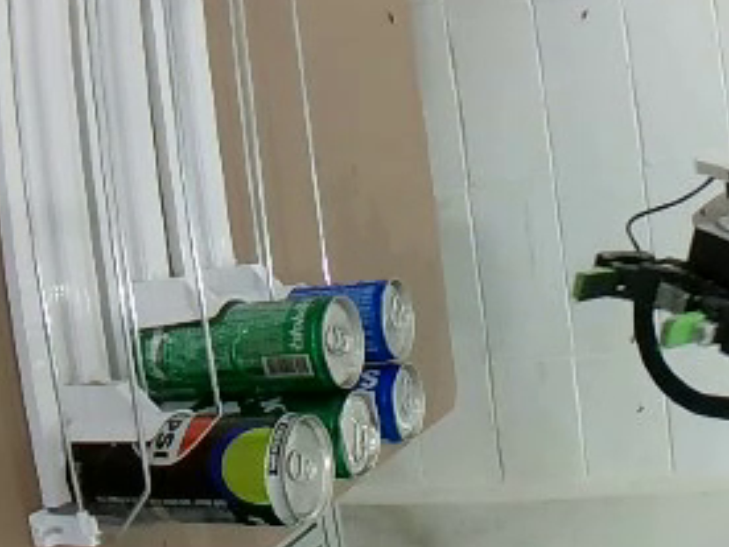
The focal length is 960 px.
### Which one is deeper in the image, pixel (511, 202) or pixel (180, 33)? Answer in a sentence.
As for pixel (180, 33) and pixel (511, 202), the farther away is pixel (511, 202).

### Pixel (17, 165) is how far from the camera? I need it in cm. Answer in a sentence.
Seen from the camera, pixel (17, 165) lies at a depth of 47.8 centimetres.

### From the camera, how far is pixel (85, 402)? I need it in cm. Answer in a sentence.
The scene depth at pixel (85, 402) is 49.1 centimetres.

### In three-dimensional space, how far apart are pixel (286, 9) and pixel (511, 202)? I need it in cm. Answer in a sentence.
The actual distance between pixel (286, 9) and pixel (511, 202) is close to 125.1 centimetres.

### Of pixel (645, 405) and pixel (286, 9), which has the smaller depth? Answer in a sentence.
Between pixel (645, 405) and pixel (286, 9), the one closer to the camera is pixel (286, 9).

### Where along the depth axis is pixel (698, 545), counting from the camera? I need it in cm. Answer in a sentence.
Pixel (698, 545) appears at a camera distance of 186.4 centimetres.

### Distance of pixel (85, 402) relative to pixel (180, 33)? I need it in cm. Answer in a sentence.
The vector from pixel (180, 33) to pixel (85, 402) has a length of 27.2 centimetres.

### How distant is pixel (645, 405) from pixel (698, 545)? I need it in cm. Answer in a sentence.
The segment joining pixel (698, 545) and pixel (645, 405) has a length of 32.3 centimetres.

